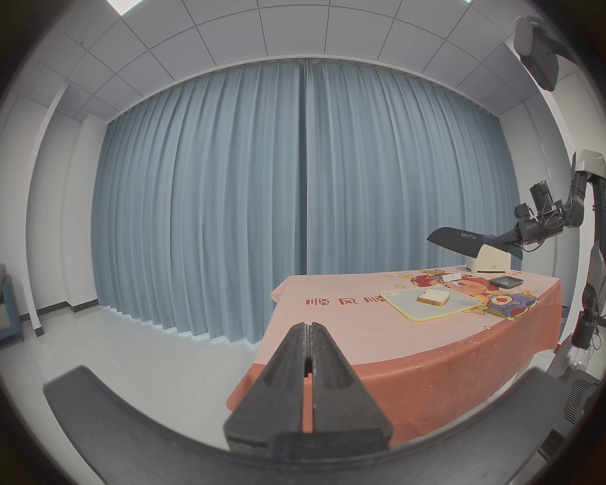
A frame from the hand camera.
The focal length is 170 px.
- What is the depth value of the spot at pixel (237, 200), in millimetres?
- Somewhere near 1237mm.
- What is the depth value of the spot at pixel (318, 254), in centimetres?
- 121.5cm or so.
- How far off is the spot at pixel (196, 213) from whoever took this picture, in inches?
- Estimated at 47.8in.
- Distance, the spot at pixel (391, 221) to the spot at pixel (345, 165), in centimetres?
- Around 58.4cm, point to point.
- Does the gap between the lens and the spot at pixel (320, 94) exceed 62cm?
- yes
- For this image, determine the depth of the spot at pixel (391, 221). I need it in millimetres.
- About 1215mm from the camera.
